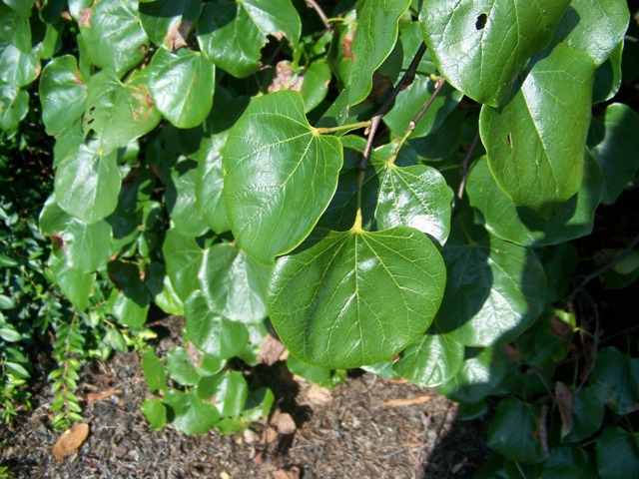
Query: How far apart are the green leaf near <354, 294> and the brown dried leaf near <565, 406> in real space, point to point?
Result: 31.6 centimetres
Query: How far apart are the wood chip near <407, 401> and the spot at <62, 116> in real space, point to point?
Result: 41.5 centimetres
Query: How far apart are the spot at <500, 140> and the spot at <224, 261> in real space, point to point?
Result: 26.2 centimetres
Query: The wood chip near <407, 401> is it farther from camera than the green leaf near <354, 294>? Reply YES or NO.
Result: YES
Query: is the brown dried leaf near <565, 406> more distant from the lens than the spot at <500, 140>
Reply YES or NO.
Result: YES
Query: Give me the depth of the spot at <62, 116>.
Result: 63.9 centimetres
